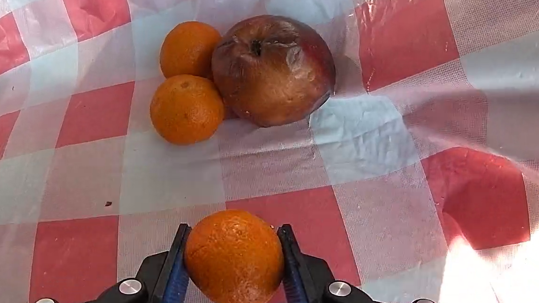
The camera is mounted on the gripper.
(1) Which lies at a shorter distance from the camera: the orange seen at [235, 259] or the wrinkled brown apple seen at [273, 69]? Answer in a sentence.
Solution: Depth-wise, of the orange seen at [235, 259] and the wrinkled brown apple seen at [273, 69], the nearer is the orange.
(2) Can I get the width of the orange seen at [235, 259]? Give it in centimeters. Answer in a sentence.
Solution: Width-wise, the orange seen at [235, 259] comes in at 3.7 centimeters.
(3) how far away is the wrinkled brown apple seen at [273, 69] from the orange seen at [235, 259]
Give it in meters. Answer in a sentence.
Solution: The vector from the orange seen at [235, 259] to the wrinkled brown apple seen at [273, 69] has a length of 0.087 meters.
